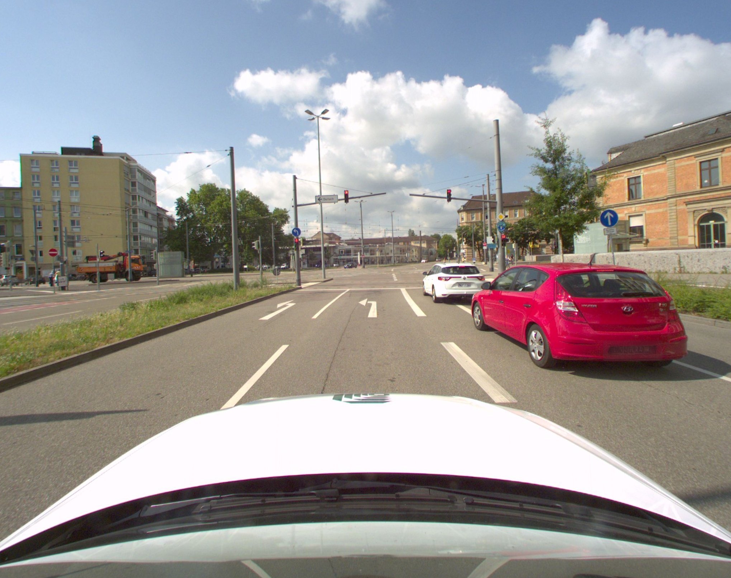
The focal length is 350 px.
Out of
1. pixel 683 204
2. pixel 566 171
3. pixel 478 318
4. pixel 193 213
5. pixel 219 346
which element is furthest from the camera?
pixel 193 213

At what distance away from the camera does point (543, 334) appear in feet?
16.3

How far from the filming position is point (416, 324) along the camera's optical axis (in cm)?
832

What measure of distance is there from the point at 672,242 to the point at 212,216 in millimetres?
73126

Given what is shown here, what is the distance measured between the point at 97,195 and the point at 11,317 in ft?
213

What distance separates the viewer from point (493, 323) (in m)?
6.88

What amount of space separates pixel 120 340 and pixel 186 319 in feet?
7.90

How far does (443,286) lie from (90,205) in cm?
7473

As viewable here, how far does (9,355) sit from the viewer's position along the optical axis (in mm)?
5672

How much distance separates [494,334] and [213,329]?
6.20 metres

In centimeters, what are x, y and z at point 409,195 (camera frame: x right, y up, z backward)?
(294, 623, -2304)

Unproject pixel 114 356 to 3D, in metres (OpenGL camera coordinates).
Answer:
(-4.21, -1.10, -5.81)

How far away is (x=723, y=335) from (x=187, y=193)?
86359mm

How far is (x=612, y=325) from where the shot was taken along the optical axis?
443 centimetres

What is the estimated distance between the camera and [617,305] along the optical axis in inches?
175

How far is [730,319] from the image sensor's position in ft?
25.5

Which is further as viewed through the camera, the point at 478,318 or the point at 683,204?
the point at 683,204

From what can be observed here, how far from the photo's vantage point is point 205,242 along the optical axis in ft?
245

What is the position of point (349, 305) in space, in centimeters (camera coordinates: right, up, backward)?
(-58, -55, -1221)

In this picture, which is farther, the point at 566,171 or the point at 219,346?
the point at 566,171

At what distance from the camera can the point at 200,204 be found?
7735 cm

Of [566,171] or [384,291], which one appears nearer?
[566,171]

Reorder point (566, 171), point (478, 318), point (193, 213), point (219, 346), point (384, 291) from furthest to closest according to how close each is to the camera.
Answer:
1. point (193, 213)
2. point (384, 291)
3. point (566, 171)
4. point (478, 318)
5. point (219, 346)
